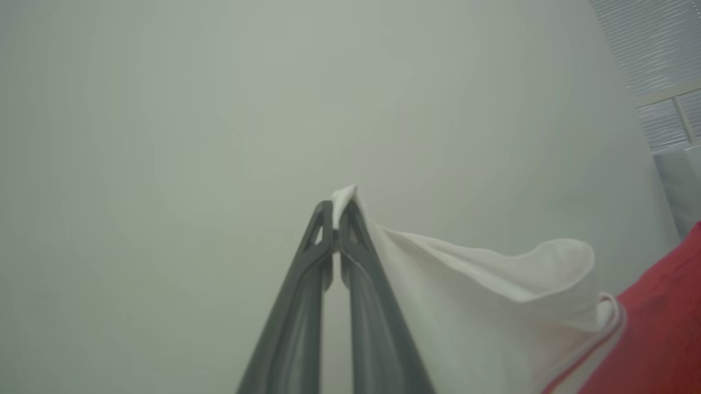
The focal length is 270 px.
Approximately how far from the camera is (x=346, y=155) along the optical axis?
453mm

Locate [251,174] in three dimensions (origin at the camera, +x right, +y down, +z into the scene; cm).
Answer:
(-16.3, -2.1, 44.3)

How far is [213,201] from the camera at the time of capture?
0.434 meters

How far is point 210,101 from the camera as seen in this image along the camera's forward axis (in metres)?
0.442

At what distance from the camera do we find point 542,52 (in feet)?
1.705

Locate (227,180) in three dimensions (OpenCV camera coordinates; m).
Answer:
(-0.201, -0.010, 0.438)

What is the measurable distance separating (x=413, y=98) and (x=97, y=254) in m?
0.584

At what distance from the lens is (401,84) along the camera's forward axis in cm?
47.5

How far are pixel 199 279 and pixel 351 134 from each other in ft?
1.114

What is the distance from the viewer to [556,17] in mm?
532

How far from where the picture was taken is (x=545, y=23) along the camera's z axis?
52.6 cm

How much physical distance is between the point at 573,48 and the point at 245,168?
0.685 m

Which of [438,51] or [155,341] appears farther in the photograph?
[438,51]

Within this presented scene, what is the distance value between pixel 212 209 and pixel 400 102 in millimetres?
364

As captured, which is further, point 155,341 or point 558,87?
point 558,87

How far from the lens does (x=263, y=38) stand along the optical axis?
0.464m

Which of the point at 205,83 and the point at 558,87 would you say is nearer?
the point at 205,83

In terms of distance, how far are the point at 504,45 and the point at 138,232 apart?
72.7cm

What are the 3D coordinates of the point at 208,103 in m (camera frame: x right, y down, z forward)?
(-0.234, -0.138, 0.441)

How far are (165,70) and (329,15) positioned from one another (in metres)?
0.301

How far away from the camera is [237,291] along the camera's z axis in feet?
1.423
